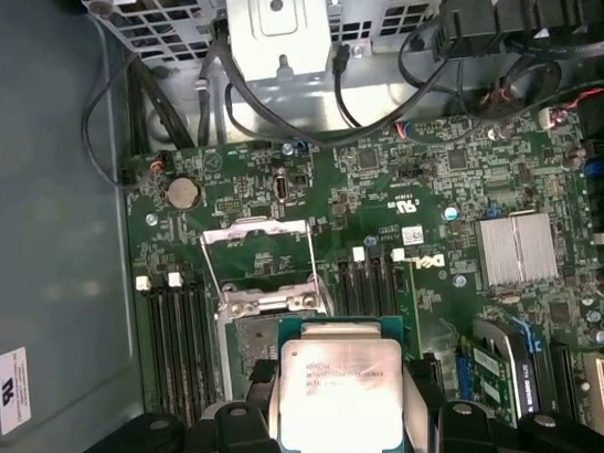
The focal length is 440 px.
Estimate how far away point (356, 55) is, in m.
0.307
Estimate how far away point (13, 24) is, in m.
0.200
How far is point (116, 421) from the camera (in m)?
0.247
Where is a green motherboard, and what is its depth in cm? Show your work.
Location: (392, 208)
Edge pixels: (136, 313), (596, 287)
Size in pixels = √((596 - 136)² + (313 - 287)²) = 461 px
True size ≈ 29.8 cm
Distance from the camera = focal length · true size / size in pixels = 440 · 29.8 / 461 = 28.4 cm
